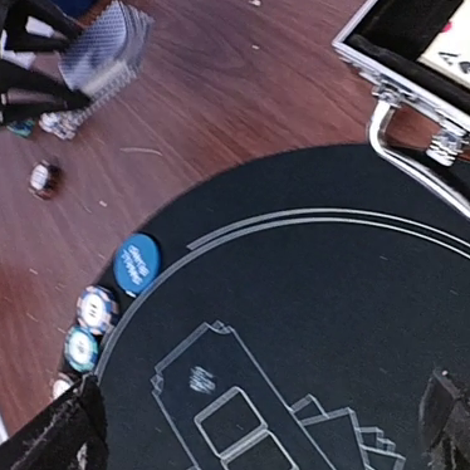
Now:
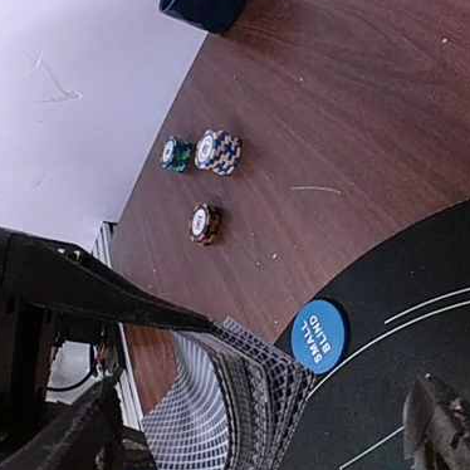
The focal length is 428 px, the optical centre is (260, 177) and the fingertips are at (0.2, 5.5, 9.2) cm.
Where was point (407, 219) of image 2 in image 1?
[209, 172]
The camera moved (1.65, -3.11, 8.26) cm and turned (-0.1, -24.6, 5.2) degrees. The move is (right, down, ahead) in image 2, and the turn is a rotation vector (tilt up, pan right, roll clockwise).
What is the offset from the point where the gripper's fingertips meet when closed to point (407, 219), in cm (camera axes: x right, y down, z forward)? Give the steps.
In image 1: (209, 172)
Lens distortion: small
Without the rotation = (209, 172) rotated by (0.1, 24.6, -5.2) degrees = (397, 167)
Parallax in y = 167 - 219 = -52 px
Pixels from centre = 167 - 177 = -10 px
Depth = (focal length * move down - pixels from centre * move ahead) / parallax = (428 * (-3.11) - (-10) * 8.26) / (-52) = (-1331.08 - (-82.6)) / (-52) = -1248.48 / (-52) = 24.0 cm
Right of the camera ≈ 8.7 cm
Down from the camera ≈ 2.5 cm
Offset = (right, down, depth) - fingertips = (8.7, 2.5, 24.0) - (0.2, 5.5, 9.2) = (8.5, -3.0, 14.8) cm
Between the fingers? no
